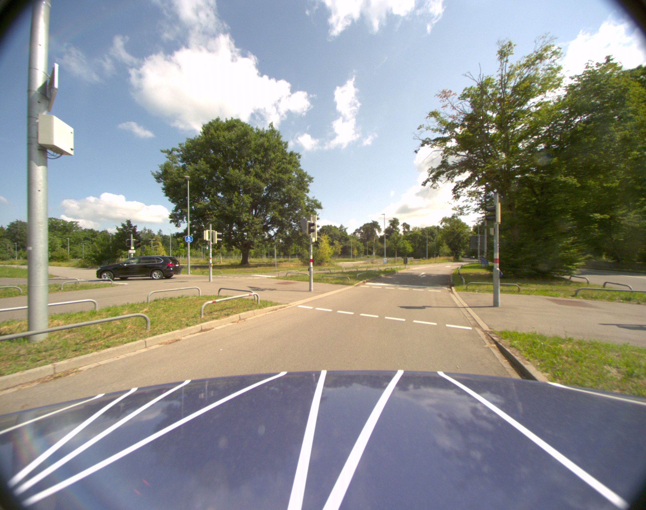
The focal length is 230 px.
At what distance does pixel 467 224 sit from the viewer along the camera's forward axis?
7497 centimetres

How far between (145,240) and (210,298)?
32.1 meters

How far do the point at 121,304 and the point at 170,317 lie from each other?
3.54 m

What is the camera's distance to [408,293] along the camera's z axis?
1082 cm

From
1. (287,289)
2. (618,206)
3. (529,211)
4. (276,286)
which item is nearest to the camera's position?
(287,289)

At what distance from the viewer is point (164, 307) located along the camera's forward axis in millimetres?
6911

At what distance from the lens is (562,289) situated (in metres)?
10.6

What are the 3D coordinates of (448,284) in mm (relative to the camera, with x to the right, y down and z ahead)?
(7724, 1687, 14108)

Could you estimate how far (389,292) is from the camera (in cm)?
1126

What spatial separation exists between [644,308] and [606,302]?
2.63 feet

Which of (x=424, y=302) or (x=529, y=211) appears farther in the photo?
(x=529, y=211)

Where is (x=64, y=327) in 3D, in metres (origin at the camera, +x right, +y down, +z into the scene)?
(-5.69, 1.53, 4.98)

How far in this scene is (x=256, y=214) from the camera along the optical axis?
3155 cm

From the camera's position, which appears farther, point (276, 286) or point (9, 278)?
point (9, 278)

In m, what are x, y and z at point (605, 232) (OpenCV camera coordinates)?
(35.96, -3.26, 29.06)

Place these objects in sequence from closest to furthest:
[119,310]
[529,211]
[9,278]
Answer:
[119,310] < [529,211] < [9,278]

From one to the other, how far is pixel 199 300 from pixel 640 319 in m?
13.3

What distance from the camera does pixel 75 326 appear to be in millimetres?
4901

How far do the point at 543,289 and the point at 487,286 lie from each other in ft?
7.19

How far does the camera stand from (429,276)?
20.0 metres

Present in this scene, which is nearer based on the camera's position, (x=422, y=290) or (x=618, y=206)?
(x=422, y=290)

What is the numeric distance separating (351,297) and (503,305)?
5.44 m

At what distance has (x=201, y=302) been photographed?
771 cm
